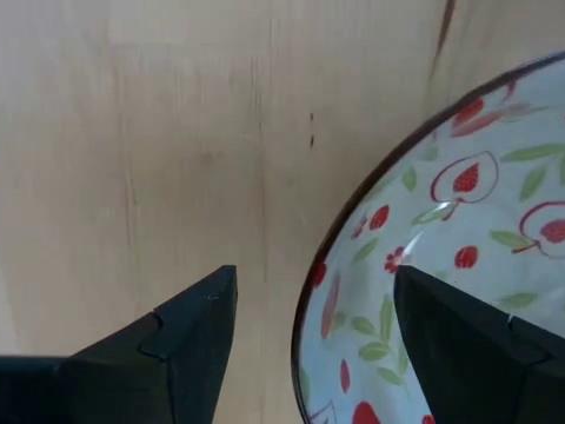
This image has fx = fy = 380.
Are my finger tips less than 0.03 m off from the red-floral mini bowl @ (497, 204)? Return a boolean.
false
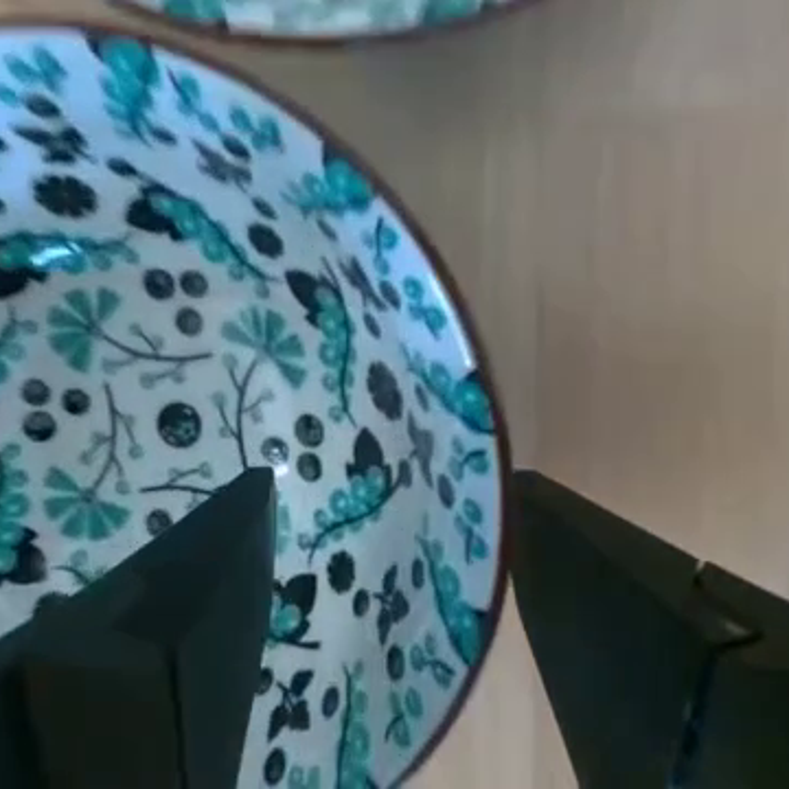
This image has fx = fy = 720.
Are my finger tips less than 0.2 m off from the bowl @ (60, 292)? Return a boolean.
true
